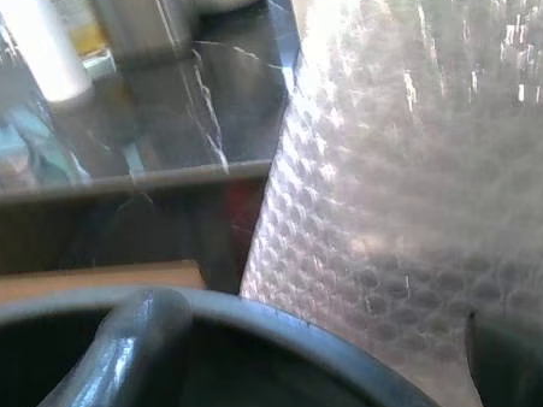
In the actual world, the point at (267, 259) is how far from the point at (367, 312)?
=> 2.2 inches
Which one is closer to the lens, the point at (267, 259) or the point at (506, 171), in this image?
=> The point at (506, 171)
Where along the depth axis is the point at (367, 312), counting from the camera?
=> 6.7 inches
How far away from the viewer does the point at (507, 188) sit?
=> 5.5 inches
